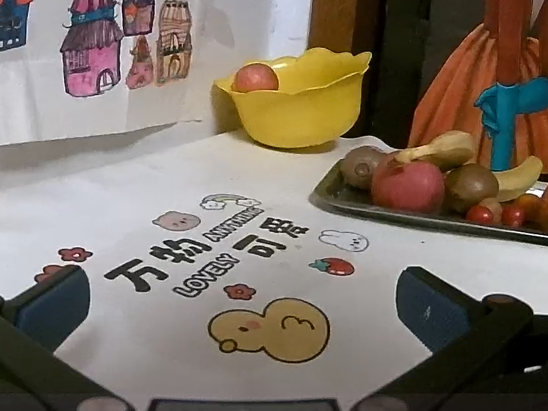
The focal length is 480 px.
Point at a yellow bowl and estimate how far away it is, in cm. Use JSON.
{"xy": [301, 100], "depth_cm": 58.9}
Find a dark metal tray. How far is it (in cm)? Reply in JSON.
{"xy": [446, 220], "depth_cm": 39.4}
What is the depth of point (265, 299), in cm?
27.6
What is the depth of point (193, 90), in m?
0.632
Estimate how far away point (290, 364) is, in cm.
21.7
